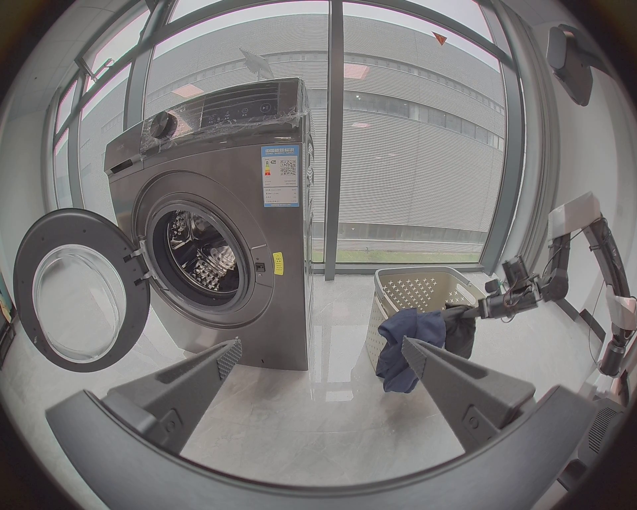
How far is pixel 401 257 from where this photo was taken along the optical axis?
1.265 m

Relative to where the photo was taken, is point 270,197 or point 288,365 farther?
point 288,365

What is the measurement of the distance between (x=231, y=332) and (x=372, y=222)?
1.034m

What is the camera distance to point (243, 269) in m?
0.381

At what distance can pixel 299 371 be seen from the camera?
582 mm

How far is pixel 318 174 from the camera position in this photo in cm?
94.5

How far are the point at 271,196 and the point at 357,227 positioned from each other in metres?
0.928

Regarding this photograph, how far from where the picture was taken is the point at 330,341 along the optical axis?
718 mm

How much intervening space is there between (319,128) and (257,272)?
0.881 metres

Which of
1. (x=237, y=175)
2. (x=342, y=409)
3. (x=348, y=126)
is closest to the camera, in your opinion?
(x=237, y=175)

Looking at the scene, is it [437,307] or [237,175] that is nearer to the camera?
[237,175]

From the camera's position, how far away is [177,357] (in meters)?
0.549

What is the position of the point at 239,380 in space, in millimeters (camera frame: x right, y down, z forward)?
(-297, 475, 526)

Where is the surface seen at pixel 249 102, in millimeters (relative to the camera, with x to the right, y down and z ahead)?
(-117, -261, 223)

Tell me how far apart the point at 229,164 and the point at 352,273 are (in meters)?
1.062

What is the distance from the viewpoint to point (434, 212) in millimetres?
1103

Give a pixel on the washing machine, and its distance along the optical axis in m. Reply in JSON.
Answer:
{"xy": [219, 219], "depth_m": 0.333}

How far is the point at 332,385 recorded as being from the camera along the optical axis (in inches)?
20.95
